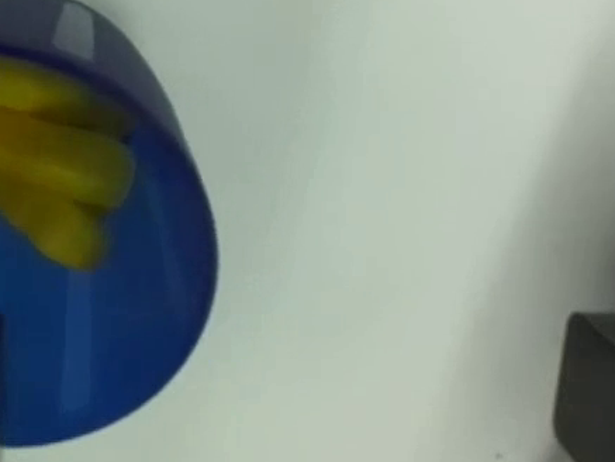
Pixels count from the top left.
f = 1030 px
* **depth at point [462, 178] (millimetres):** 256
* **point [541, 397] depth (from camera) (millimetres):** 290
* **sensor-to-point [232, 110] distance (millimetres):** 240
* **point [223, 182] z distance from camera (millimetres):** 249
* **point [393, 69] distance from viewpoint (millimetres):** 240
